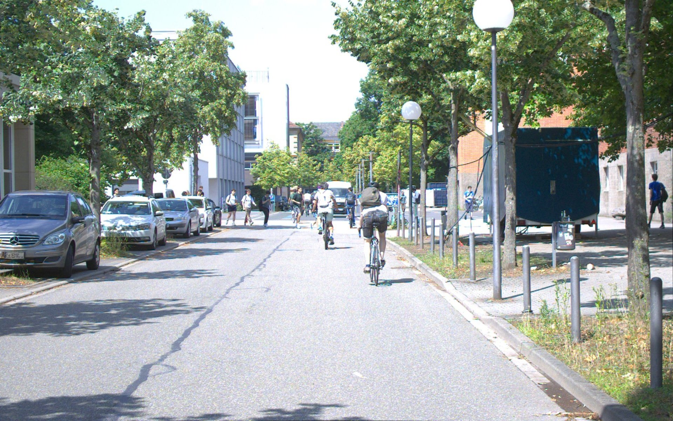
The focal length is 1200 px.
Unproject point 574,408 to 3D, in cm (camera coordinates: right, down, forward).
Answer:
(172, 144, 860)

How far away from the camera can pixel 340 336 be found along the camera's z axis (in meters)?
12.8

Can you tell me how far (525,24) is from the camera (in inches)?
728

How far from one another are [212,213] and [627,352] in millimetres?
37987

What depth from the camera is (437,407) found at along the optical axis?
8.55m

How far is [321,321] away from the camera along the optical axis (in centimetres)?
1421

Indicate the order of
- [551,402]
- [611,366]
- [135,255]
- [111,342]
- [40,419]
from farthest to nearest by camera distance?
1. [135,255]
2. [111,342]
3. [611,366]
4. [551,402]
5. [40,419]

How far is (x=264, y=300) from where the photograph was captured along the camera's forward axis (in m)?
17.0

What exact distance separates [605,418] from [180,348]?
5.00 meters

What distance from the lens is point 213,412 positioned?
8.48 metres

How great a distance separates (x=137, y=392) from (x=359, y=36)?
20934 millimetres

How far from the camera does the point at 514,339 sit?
40.2 ft

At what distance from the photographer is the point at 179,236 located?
39290mm

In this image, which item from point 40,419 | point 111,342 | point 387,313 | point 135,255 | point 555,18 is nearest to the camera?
point 40,419

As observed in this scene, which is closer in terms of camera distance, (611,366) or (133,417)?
(133,417)

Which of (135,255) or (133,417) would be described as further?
(135,255)

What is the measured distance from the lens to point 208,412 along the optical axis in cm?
843

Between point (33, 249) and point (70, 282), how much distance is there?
1177 mm

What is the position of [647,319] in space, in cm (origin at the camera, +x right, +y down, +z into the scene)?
(307, 110, 1177)

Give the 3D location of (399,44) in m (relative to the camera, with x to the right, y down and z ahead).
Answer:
(1.60, -3.96, 29.65)

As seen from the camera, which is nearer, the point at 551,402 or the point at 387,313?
the point at 551,402

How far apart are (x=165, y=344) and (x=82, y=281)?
972 centimetres

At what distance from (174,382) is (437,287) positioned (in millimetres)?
9910
